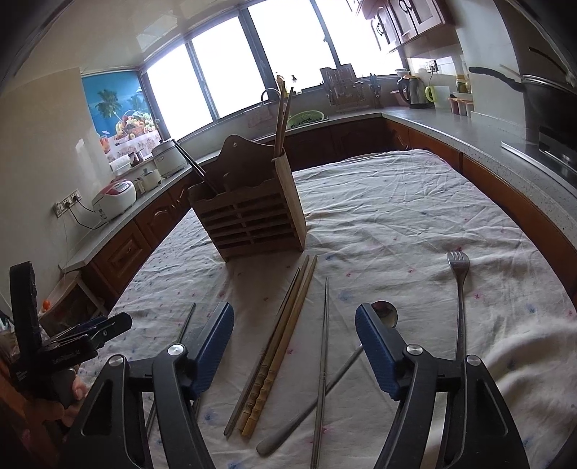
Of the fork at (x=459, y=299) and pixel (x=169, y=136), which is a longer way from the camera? pixel (x=169, y=136)
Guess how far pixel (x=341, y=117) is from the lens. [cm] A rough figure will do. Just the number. 126
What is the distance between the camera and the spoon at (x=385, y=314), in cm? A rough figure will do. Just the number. 19
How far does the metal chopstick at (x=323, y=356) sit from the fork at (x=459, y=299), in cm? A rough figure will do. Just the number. 15
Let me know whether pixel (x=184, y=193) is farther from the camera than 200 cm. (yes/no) No.
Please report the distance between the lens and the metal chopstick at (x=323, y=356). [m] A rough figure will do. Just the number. 0.19
